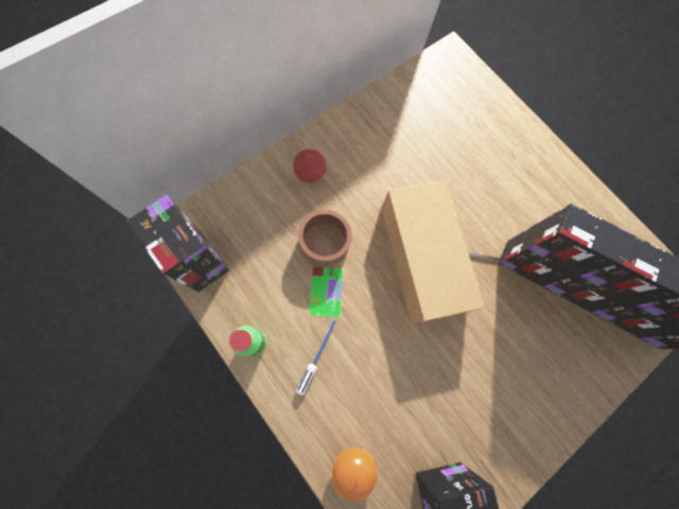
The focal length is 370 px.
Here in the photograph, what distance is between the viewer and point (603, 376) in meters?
0.648

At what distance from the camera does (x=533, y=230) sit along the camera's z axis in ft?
1.997

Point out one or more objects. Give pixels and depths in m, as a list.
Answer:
- card (326, 292): 0.655 m
- bottle (247, 341): 0.508 m
- box (177, 245): 0.501 m

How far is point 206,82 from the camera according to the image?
1.910 feet

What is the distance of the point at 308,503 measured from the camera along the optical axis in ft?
4.304

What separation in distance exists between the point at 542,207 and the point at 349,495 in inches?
24.19

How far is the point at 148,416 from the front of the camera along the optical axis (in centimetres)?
135.1

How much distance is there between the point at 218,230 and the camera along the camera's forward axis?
0.672m

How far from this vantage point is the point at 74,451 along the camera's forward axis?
1.308 m

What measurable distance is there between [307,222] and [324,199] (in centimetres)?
8.5

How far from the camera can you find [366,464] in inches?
21.17

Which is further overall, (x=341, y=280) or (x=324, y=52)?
(x=324, y=52)

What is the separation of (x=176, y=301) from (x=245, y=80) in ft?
3.531

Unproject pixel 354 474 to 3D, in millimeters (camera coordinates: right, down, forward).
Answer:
(22, 314, 528)

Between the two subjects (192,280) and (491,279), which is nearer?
(192,280)

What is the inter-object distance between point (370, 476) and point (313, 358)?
19.2cm

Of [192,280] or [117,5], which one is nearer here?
[117,5]

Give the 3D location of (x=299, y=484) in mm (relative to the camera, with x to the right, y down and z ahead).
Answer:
(-143, 823, 1326)
